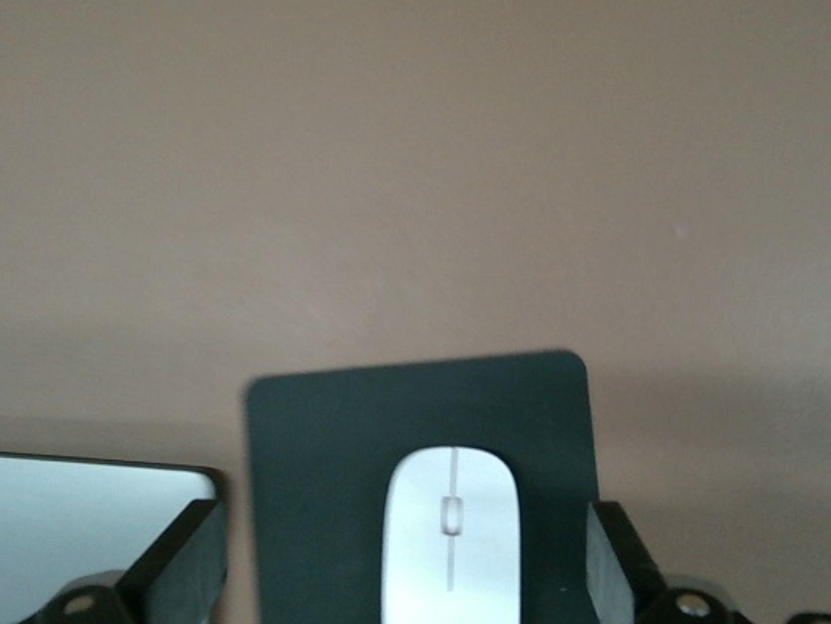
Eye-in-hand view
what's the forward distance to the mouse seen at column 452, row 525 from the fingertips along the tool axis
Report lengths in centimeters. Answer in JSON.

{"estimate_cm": 9.2}

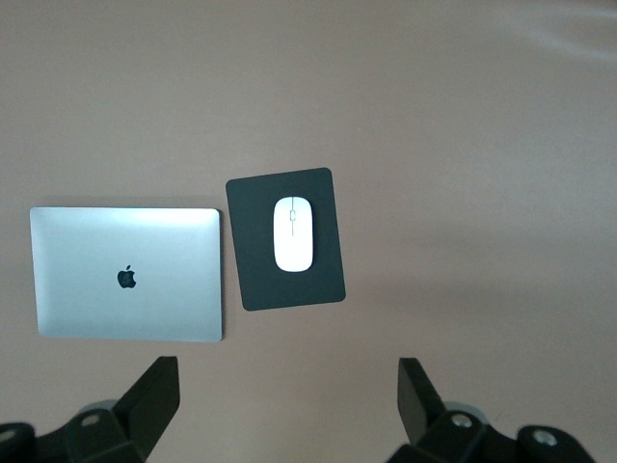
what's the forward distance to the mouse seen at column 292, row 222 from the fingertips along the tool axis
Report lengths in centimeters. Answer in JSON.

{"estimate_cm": 39.8}

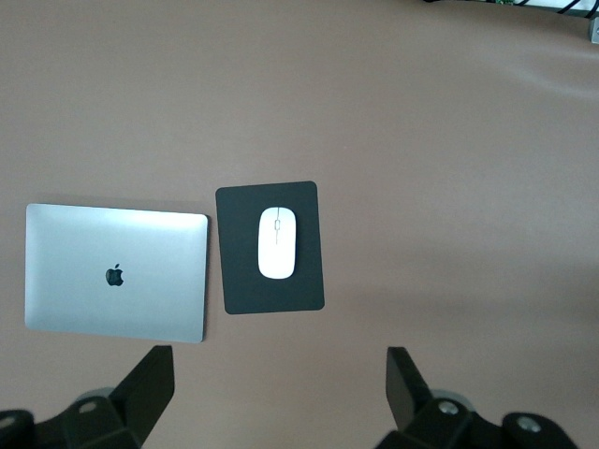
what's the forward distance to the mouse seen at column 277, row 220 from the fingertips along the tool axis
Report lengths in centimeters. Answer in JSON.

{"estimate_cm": 40.6}

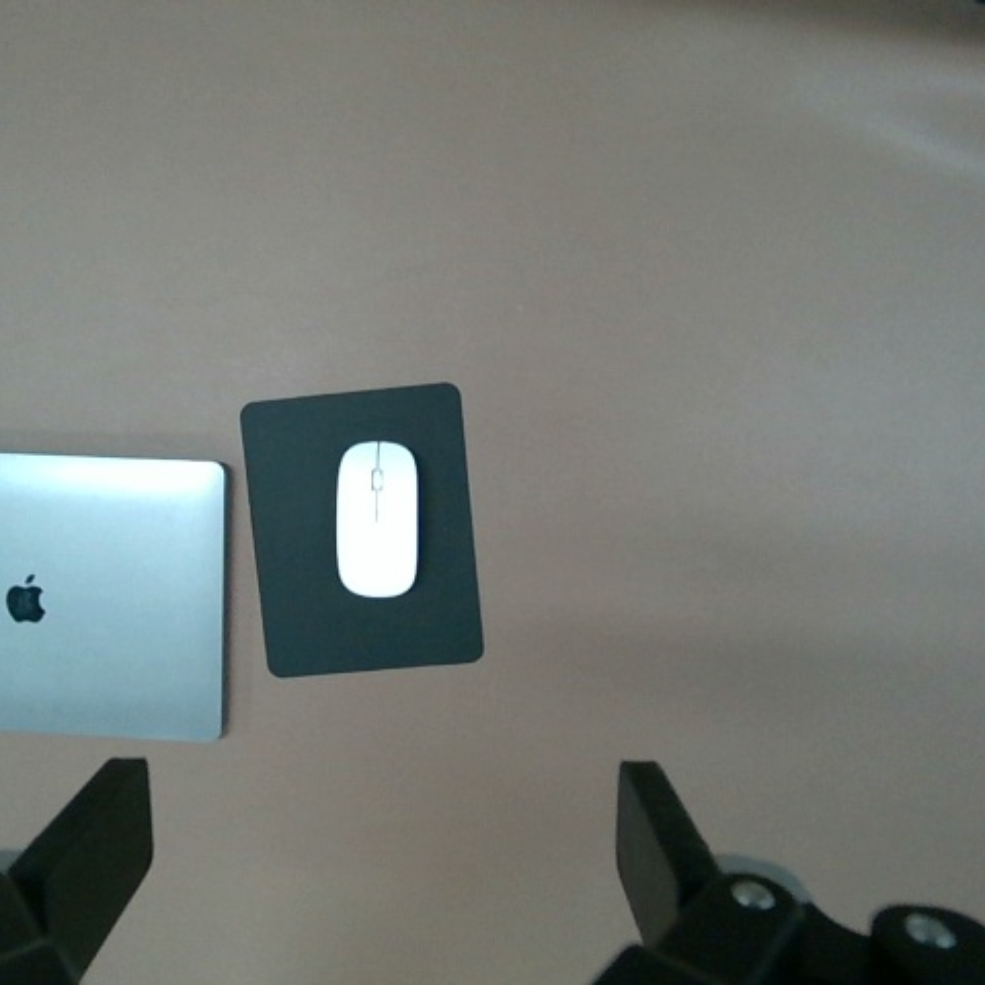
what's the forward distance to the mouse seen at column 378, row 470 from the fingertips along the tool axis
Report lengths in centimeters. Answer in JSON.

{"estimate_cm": 41.1}

